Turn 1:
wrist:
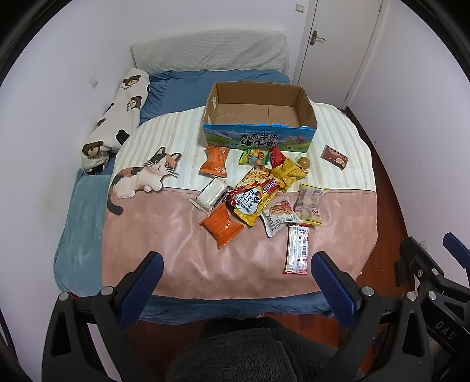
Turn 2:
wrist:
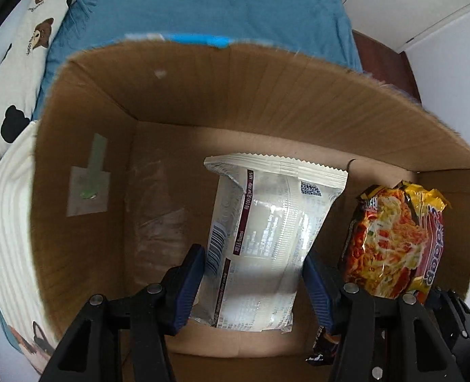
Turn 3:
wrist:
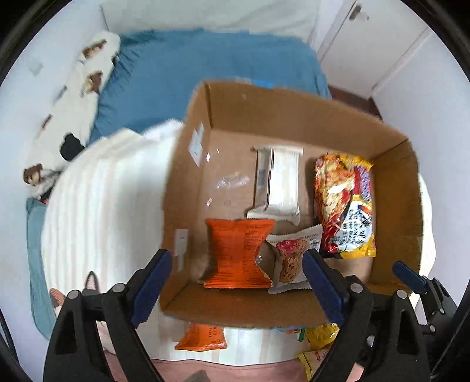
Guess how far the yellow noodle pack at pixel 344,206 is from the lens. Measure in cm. Approximately 22.5 centimetres.
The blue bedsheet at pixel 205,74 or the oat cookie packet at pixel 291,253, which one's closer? It's the oat cookie packet.
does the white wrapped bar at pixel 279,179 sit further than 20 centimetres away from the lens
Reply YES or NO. YES
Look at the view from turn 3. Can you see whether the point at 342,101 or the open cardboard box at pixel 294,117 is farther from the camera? The point at 342,101 is the farther one.
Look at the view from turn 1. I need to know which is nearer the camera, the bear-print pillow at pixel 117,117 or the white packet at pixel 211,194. It looks like the white packet is nearer.
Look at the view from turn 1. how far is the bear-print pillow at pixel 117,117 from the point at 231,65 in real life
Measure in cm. I'd say 119.4 centimetres.
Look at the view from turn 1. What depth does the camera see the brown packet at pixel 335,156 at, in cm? The brown packet at pixel 335,156 sits about 55.3 centimetres away.
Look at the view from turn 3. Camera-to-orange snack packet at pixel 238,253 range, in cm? It's 20.7 centimetres away.
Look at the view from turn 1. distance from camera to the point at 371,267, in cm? Looks like 112.2 centimetres.
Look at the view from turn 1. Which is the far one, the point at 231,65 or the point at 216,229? The point at 231,65, I'd say.
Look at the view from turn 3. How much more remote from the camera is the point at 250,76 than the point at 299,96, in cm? Just about 55.6 centimetres.
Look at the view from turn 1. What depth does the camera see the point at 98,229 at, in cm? About 69.0 centimetres from the camera.
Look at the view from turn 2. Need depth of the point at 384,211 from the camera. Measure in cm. Approximately 12.2 centimetres.
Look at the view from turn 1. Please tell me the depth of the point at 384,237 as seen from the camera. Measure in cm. Looks like 123.1 centimetres.
